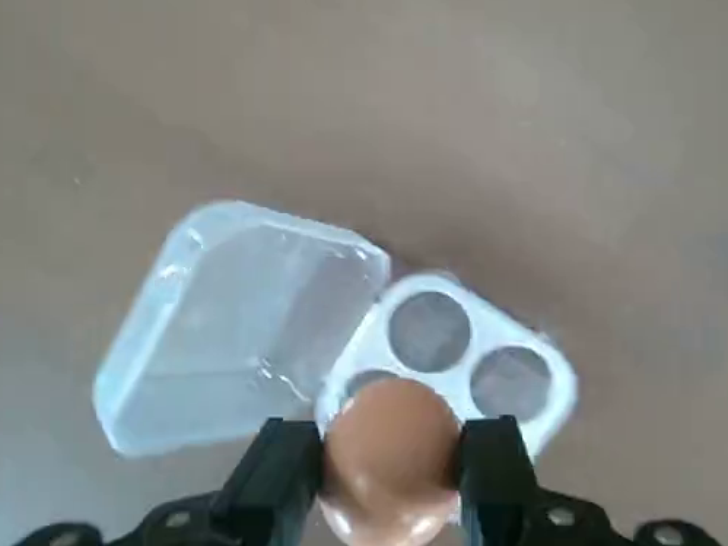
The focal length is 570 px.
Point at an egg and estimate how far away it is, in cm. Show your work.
Pixel: (388, 497)
Endpoints: (325, 467), (452, 469)
Size in pixels = √((452 - 325)² + (469 - 467)²) = 127 px
True size ≈ 3.0 cm
Distance from the camera = focal length × true size / size in pixels = 570 × 3.0 / 127 = 13.5 cm
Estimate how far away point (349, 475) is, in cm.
12.9
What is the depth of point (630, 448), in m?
0.302
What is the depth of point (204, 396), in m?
0.238
